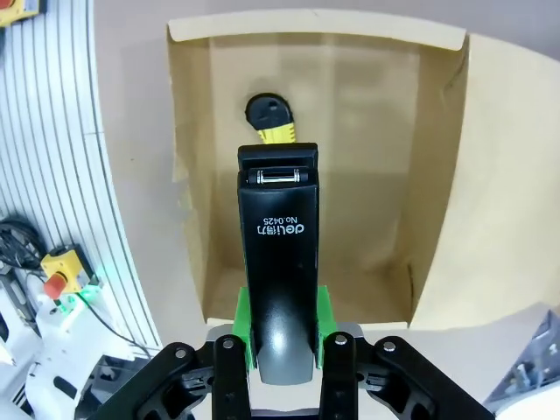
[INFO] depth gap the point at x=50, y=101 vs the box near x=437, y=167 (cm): 16.9
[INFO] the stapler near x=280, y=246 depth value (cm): 11.2
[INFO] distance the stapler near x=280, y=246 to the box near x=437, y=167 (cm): 16.1
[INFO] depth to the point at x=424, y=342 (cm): 38.0
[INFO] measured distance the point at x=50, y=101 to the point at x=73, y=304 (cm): 40.1
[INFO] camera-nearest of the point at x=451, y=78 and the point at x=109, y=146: point at x=451, y=78
